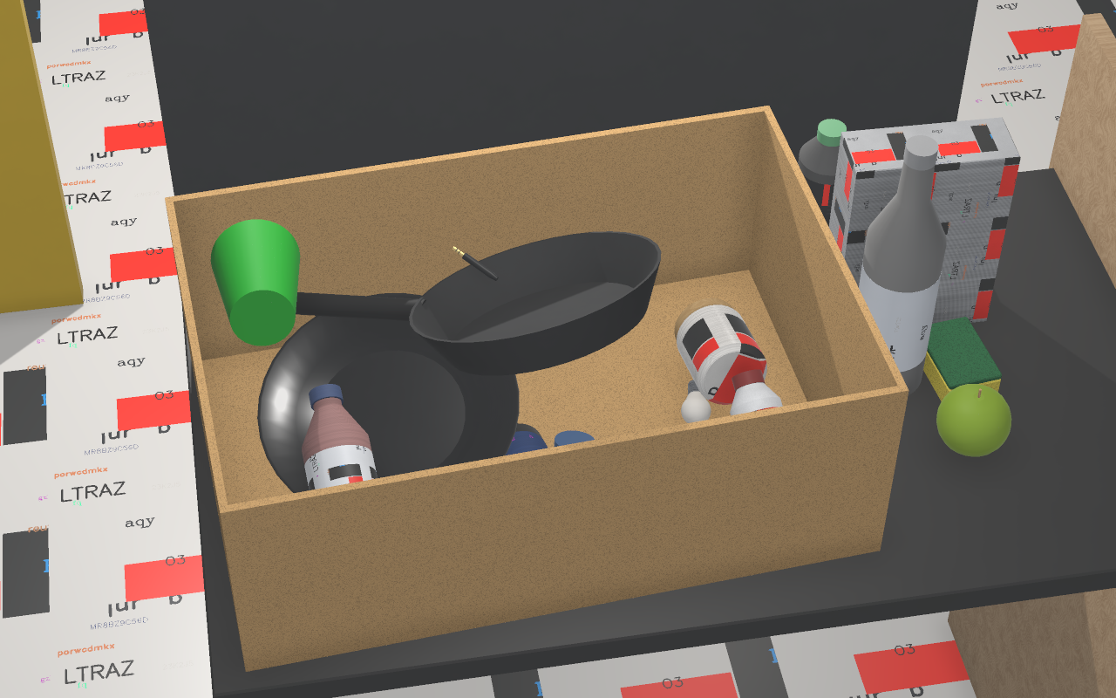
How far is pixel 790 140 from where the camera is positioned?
9.082ft

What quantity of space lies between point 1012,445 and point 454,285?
572 millimetres

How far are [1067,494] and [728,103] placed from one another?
0.816m

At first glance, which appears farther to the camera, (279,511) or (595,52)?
(595,52)

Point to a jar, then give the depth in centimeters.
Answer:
(717, 347), 208.7 centimeters

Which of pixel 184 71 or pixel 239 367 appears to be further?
pixel 184 71

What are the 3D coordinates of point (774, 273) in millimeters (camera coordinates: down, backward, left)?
(-77, -2201, -221)

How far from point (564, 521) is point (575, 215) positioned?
0.407 m

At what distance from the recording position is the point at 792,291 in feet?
7.054

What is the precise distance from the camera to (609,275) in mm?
2054

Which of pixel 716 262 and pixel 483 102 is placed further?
pixel 483 102

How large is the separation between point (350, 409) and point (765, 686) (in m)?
1.107

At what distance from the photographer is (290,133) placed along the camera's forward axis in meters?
2.618

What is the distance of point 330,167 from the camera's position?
8.750 ft

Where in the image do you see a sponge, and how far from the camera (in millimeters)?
(958, 358), 2161 millimeters

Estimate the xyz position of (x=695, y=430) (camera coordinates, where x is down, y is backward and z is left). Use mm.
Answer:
(70, -1844, -117)

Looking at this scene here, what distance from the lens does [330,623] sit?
6.266 ft

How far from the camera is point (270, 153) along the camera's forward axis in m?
2.635

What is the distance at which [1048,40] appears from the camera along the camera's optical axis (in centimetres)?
396.5
